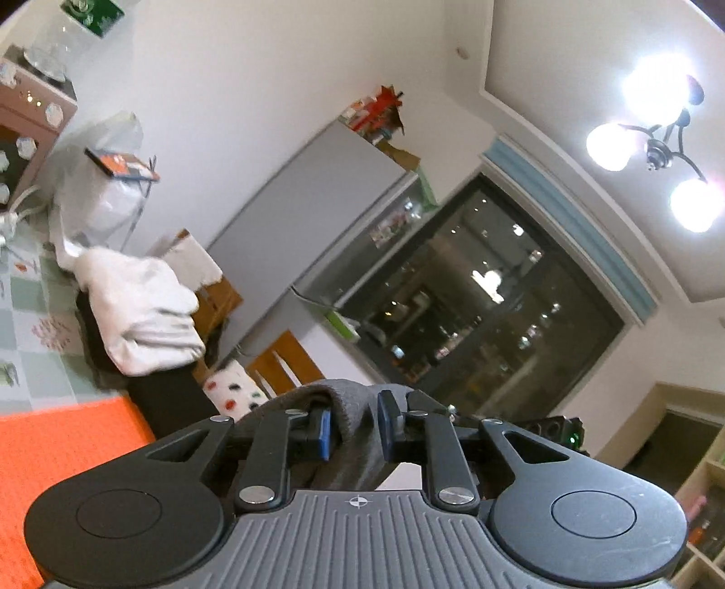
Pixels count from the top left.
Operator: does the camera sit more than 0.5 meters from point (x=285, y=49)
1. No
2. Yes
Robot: 2
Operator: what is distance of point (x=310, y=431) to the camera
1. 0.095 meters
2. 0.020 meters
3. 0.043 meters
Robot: 1
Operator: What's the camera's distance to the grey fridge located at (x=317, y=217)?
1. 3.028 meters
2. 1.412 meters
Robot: 2
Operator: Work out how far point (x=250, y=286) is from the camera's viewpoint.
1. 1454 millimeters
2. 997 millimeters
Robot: 1
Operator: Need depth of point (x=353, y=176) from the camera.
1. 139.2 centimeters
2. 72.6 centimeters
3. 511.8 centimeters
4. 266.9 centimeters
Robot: 1
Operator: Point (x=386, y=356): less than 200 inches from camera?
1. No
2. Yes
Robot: 2
